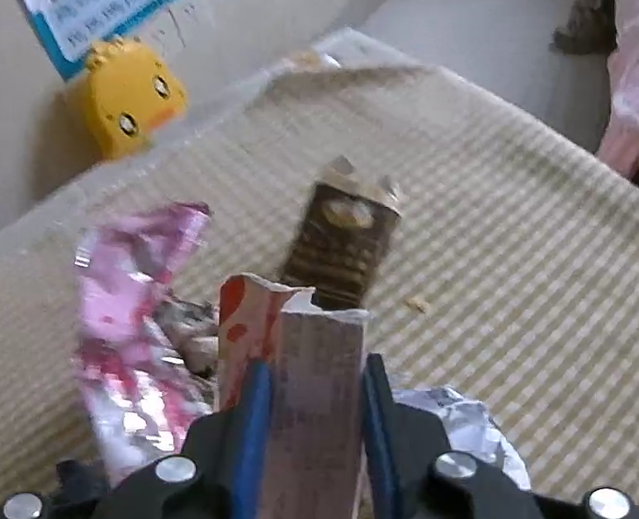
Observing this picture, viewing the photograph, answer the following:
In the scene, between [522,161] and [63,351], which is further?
[522,161]

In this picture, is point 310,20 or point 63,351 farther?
point 310,20

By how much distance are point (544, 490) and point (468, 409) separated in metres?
0.065

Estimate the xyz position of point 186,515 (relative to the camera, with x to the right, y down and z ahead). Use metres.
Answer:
(-0.021, 0.040, 0.071)

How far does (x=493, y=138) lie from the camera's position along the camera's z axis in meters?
0.345

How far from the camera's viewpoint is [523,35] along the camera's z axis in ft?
4.006

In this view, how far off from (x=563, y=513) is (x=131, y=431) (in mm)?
159

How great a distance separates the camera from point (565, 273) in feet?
0.888

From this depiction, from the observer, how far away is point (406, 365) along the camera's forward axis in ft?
0.843

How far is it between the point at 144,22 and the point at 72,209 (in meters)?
0.514

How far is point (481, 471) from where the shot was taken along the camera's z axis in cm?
7.5

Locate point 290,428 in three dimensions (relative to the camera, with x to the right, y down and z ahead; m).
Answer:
(-0.007, 0.040, 0.116)

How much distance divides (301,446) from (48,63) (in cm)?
71.5

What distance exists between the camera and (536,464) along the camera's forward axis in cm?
21.2

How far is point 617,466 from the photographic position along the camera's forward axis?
0.200m

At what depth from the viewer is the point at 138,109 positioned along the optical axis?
0.706 m

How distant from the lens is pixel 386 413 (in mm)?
96

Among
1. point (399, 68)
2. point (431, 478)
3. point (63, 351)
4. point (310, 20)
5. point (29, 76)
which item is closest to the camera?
point (431, 478)

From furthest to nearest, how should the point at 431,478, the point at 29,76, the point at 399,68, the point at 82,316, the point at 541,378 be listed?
the point at 29,76 → the point at 399,68 → the point at 541,378 → the point at 82,316 → the point at 431,478

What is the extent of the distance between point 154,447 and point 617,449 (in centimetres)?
21.2

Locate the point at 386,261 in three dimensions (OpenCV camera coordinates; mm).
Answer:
(40, 1, 299)
